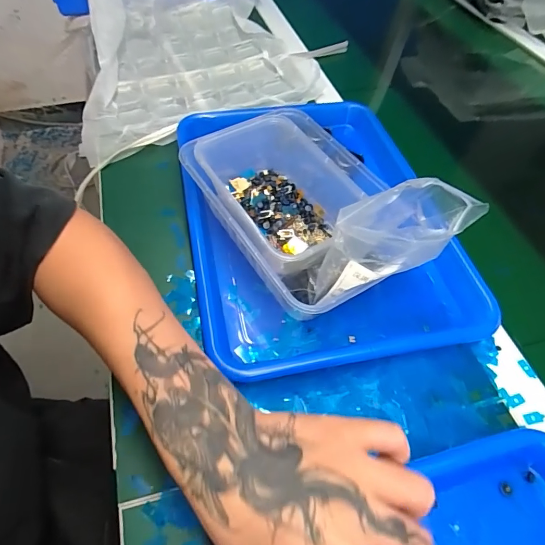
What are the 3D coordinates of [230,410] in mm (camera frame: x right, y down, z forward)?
(-25, 77, 231)

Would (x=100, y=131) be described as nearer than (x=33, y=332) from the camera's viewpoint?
Yes

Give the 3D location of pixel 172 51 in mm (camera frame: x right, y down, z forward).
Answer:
(-158, -351, 591)

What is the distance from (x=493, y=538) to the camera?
0.927ft

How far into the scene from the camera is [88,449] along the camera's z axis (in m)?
0.435

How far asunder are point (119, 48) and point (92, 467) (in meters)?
0.573

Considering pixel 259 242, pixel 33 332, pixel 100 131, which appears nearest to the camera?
pixel 259 242

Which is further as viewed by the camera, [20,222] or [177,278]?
[177,278]

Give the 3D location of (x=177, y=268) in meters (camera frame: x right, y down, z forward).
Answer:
(-0.094, -0.005, 0.383)

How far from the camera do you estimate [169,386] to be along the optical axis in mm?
232

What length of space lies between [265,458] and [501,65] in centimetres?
84.9

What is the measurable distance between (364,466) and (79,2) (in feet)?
2.456

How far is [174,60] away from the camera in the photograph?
1.915ft

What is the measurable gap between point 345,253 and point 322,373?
0.107 meters

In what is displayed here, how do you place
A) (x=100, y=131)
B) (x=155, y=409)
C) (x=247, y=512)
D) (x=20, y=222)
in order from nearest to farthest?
(x=247, y=512) → (x=155, y=409) → (x=20, y=222) → (x=100, y=131)

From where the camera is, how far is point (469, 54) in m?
0.789

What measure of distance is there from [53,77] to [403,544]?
1.696 meters

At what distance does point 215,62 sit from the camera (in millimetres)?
569

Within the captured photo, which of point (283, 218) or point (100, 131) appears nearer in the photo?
point (283, 218)

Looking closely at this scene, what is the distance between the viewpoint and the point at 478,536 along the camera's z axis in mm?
281

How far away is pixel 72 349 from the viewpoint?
1117mm

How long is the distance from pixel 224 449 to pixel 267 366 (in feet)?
0.321

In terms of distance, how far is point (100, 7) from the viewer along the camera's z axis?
1.796 ft
